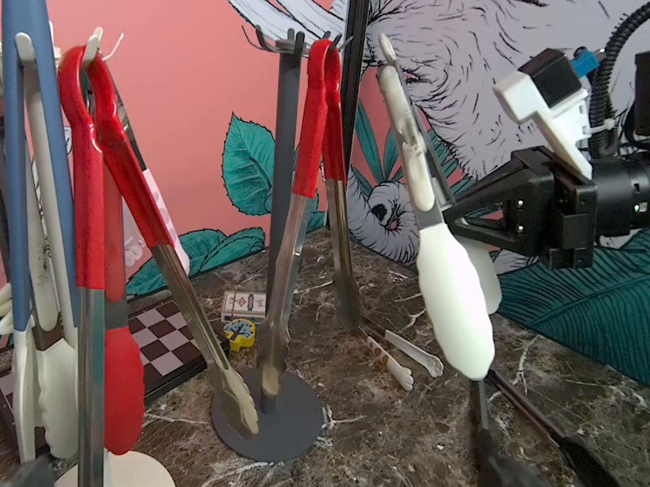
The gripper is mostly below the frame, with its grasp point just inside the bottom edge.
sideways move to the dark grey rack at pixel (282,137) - right 2.0cm
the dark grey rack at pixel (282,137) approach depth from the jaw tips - 32.7cm
